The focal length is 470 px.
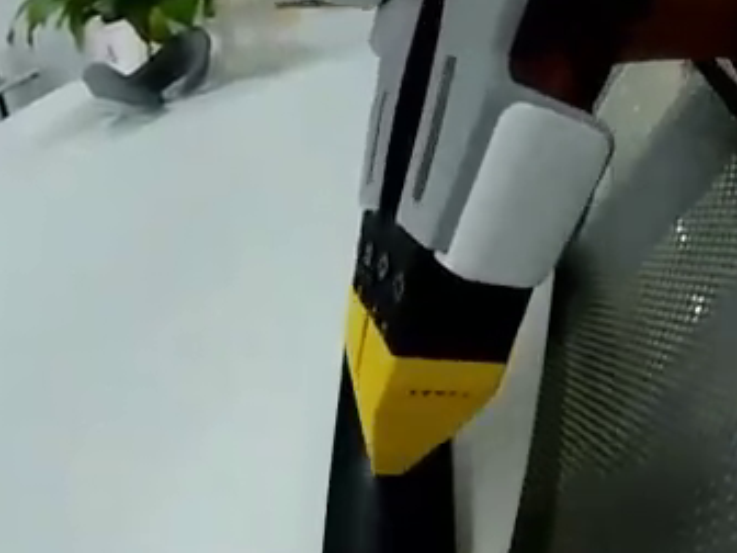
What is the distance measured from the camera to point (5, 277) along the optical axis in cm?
25.7

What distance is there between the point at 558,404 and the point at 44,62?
2983 millimetres

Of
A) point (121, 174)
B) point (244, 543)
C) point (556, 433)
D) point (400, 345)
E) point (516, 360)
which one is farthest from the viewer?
point (121, 174)

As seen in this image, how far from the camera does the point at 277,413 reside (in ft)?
0.54

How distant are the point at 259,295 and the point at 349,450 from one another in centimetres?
10.8

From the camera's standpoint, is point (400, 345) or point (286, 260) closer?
point (400, 345)

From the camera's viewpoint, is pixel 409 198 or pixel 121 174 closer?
pixel 409 198

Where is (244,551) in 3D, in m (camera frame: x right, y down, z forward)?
(-0.040, 0.084, 0.122)

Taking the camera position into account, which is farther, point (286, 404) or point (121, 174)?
point (121, 174)

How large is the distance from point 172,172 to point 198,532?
0.958 feet

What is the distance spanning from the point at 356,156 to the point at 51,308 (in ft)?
0.75

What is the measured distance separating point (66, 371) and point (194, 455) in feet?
0.30

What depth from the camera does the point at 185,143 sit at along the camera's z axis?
39.0 cm

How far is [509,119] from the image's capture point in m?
0.06

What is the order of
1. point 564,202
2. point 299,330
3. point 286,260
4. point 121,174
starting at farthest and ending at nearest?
point 121,174, point 286,260, point 299,330, point 564,202

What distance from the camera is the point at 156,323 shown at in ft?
0.68

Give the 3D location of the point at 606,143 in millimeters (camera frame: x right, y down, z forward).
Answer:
(35, -21, 61)

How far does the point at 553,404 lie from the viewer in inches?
6.37

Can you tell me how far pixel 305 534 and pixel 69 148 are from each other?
0.53 m

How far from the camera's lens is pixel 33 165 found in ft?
1.42

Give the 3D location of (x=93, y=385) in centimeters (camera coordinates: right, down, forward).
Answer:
(-12.5, 4.4, 17.8)

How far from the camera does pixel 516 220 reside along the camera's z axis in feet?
0.22

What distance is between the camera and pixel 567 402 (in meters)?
0.16
